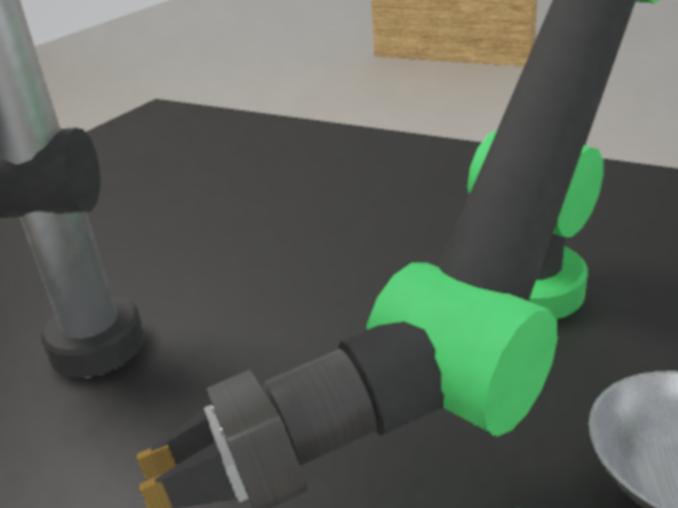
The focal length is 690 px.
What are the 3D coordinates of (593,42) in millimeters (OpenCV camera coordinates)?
(188, -158, 528)

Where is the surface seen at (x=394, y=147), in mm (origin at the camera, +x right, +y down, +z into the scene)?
(82, -161, 1051)

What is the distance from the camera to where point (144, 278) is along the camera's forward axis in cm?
79.0

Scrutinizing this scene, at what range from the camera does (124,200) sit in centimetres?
97.6

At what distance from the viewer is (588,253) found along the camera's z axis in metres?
0.76

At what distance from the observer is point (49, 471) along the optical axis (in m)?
0.55

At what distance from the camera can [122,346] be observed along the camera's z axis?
0.65 metres

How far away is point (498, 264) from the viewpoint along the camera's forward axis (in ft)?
1.44

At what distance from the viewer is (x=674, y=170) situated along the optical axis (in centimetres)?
90.8

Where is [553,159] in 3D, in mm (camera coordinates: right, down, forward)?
(144, -64, 478)

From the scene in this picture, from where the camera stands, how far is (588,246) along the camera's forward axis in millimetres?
774

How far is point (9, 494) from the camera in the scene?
531mm
